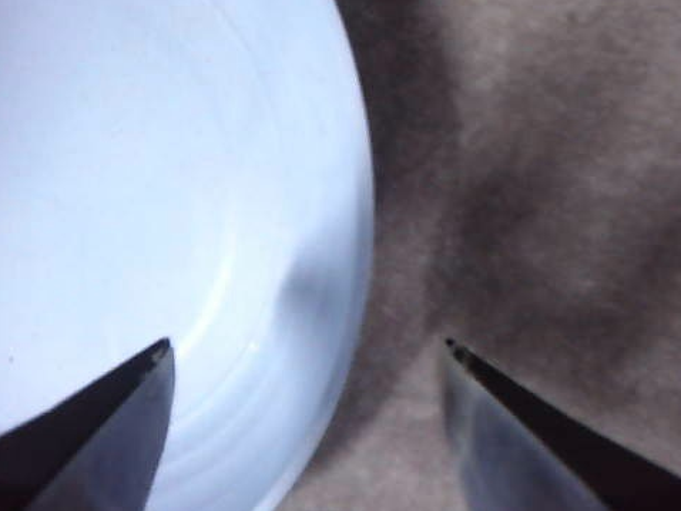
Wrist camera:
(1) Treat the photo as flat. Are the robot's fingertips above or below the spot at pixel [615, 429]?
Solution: The robot's fingertips appear above the spot at pixel [615, 429] in the photo.
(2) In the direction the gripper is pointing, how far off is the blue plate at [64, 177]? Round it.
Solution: 6 cm more.
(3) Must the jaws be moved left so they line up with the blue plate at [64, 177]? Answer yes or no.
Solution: Yes
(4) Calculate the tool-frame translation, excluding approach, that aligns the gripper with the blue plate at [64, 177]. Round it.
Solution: Move the gripper 7 cm to the left and 2 cm up.
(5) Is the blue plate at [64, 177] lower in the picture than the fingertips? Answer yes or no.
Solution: No.
